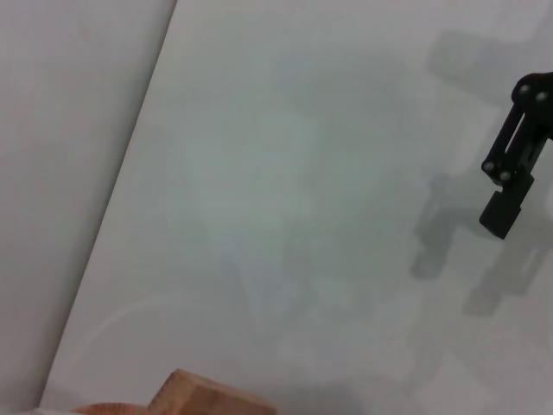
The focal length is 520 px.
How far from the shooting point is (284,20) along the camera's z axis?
0.485 metres

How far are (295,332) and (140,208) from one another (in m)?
0.173

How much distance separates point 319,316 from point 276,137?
15.4 centimetres

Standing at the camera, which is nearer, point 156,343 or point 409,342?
point 409,342

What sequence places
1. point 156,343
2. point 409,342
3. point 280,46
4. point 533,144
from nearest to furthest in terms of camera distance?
point 533,144 < point 409,342 < point 156,343 < point 280,46

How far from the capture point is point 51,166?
16.19 inches

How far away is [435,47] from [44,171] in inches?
12.68

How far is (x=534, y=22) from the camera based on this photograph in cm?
41.0

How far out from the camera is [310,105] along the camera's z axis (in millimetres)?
439

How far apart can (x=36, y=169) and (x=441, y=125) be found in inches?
12.03

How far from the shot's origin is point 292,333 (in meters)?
0.365

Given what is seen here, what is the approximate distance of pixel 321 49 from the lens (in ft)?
1.506

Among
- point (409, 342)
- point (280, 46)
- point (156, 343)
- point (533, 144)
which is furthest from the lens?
point (280, 46)

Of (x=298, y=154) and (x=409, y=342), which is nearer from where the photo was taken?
(x=409, y=342)

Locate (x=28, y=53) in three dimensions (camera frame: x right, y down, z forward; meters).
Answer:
(-0.173, -0.112, 0.379)

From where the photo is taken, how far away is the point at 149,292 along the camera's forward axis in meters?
0.411

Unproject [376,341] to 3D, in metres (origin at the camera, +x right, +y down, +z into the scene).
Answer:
(0.069, 0.086, 0.347)

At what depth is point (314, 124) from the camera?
43.0 cm

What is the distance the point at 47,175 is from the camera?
409 mm

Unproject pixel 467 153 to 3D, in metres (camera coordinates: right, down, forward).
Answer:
(0.141, -0.041, 0.381)

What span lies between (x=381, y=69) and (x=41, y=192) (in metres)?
0.286

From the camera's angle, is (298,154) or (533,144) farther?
(298,154)

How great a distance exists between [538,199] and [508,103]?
79 mm
